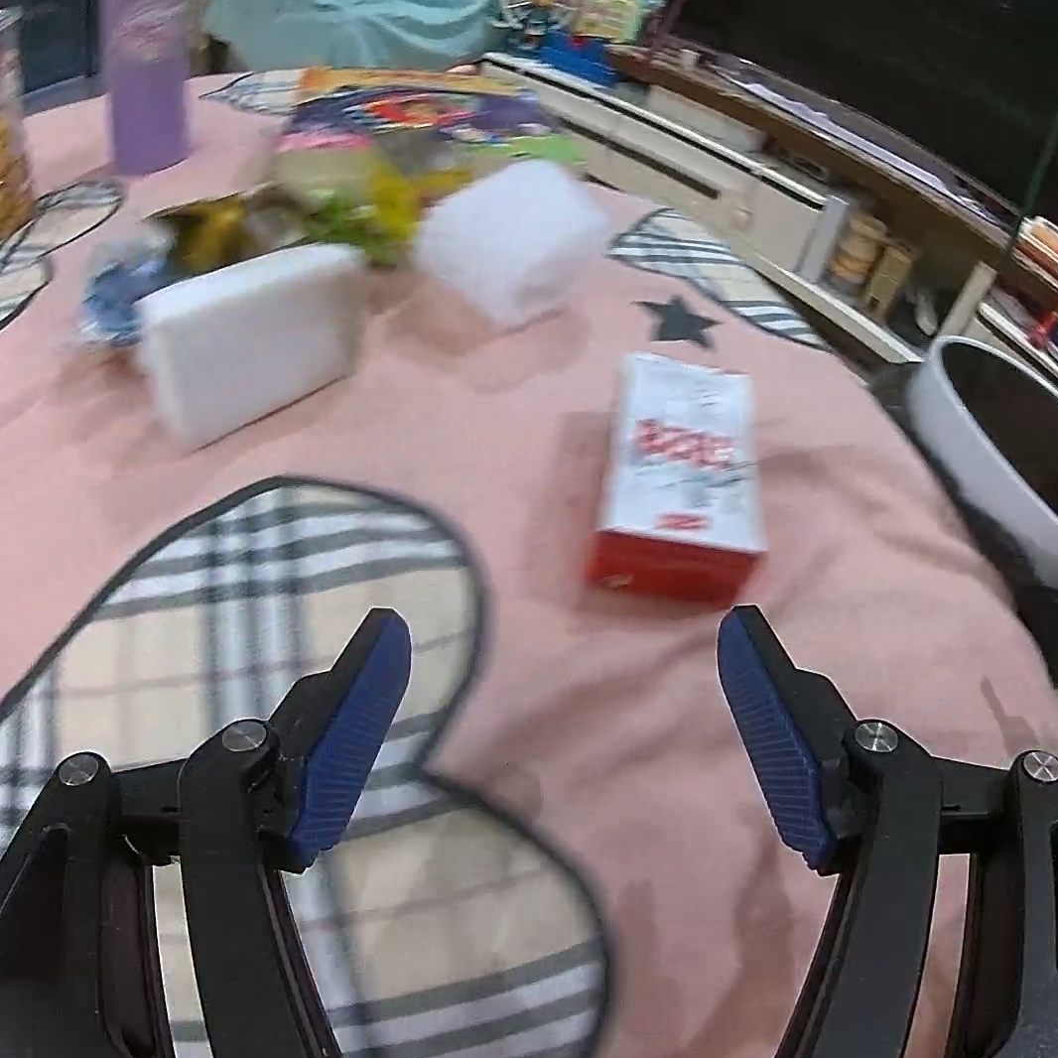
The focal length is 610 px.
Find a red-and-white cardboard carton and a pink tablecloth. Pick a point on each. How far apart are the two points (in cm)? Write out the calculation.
Red-and-white cardboard carton: pixel (679, 479), depth ≈ 18.2 cm
Pink tablecloth: pixel (487, 445), depth ≈ 21.4 cm
Difference across the image ≈ 6.2 cm
Depth difference = 21.4 − 18.2 = 3.2 cm
Distance = √(difference across the image² + depth difference²) = √(6.2² + 3.2²) = 7.0 cm
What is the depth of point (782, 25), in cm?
114.1
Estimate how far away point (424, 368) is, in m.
0.234
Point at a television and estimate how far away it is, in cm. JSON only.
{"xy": [915, 18], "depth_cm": 91.8}
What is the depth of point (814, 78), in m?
1.174
